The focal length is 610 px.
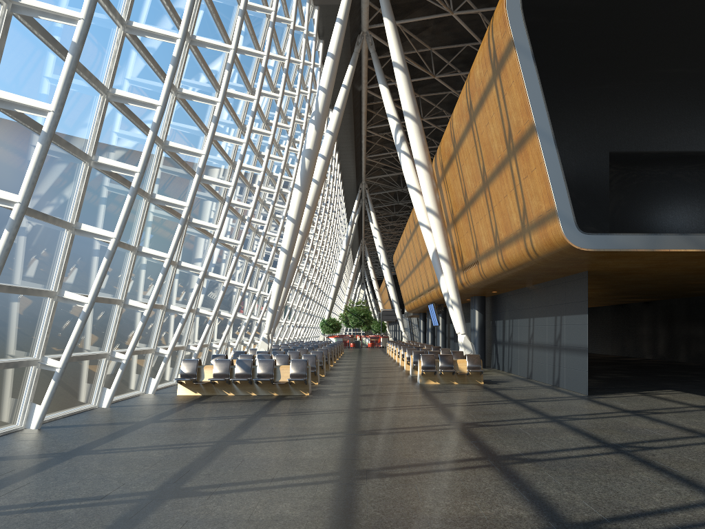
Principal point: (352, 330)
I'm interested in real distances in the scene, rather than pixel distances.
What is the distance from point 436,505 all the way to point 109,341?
29.9 feet

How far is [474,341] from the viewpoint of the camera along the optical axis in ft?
84.6

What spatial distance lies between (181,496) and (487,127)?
452 inches

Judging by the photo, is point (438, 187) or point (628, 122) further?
point (438, 187)

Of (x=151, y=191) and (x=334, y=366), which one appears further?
(x=334, y=366)

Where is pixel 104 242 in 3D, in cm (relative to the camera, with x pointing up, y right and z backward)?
(160, -454, -1111)

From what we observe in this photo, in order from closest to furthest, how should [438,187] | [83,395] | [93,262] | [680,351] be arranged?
[93,262]
[83,395]
[438,187]
[680,351]

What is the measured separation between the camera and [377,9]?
91.9 feet

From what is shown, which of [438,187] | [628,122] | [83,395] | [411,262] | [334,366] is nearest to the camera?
[83,395]

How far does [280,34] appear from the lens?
1974cm

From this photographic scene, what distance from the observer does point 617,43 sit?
46.7 feet

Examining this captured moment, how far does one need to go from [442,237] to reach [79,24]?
16.0 meters

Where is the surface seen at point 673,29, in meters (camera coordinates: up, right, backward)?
(6.79, 7.25, -13.70)

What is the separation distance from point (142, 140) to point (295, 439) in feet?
22.0

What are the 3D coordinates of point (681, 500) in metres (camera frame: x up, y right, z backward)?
(-1.59, 3.07, -5.66)

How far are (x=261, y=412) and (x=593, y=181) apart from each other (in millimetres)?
11515

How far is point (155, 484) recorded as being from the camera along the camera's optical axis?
246 inches

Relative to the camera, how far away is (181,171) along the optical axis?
14050 mm

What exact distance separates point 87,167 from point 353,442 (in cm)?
612

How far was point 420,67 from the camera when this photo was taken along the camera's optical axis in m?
31.4

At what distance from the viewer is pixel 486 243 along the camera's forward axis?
670 inches

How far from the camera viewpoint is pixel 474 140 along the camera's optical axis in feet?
50.8

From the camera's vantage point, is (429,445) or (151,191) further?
(151,191)
